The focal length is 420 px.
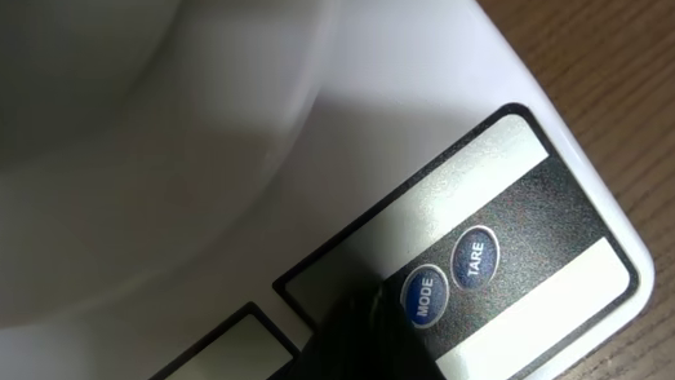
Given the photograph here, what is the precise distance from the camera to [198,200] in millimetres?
86

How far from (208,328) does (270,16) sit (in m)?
0.068

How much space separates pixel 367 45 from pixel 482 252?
0.052 m

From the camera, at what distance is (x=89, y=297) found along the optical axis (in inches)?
3.51

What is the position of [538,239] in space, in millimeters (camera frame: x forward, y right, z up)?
(93, 46, -11)

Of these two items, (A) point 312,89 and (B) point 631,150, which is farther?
(B) point 631,150

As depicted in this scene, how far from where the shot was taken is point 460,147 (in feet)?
0.296

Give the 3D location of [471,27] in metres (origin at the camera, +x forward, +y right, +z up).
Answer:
(0.087, 0.029, 0.035)

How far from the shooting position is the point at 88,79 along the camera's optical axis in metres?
0.088

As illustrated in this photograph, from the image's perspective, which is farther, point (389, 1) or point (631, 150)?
point (631, 150)

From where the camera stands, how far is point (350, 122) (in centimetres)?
8.9

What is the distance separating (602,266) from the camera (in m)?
0.095

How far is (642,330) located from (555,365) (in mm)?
34

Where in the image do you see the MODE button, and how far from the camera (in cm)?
(423, 294), 9.6 cm

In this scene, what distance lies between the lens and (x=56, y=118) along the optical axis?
0.088 metres

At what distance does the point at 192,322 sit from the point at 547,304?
81mm

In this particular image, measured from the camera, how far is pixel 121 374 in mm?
98
